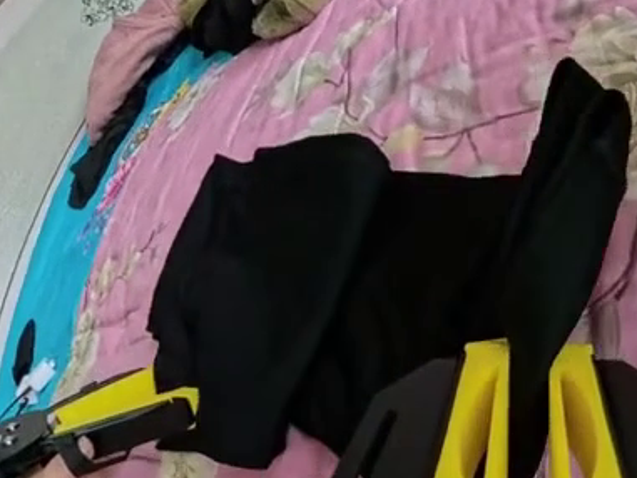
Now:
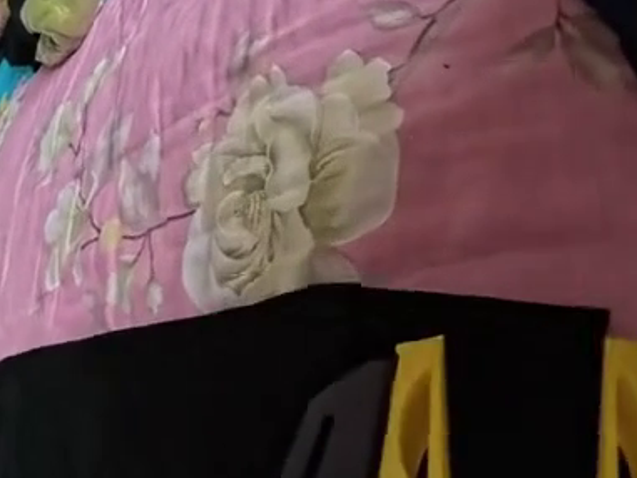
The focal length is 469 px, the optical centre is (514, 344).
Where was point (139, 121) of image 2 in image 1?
[437, 53]
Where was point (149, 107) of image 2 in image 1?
[453, 42]
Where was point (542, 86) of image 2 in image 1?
out of view
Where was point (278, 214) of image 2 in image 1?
out of view
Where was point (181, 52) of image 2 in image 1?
[491, 2]
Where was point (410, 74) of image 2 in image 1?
out of view
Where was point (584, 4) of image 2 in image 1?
out of view
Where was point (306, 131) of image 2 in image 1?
out of view
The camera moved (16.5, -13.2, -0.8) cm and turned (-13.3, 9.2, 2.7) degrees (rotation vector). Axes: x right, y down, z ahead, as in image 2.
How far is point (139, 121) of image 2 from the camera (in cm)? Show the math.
Same point in image 1: (437, 53)
Lens distortion: too large to triangulate
Depth ≈ 26.6 cm
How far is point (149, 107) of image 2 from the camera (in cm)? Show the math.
Same point in image 1: (453, 42)
Lens distortion: too large to triangulate
Depth ≈ 26.4 cm
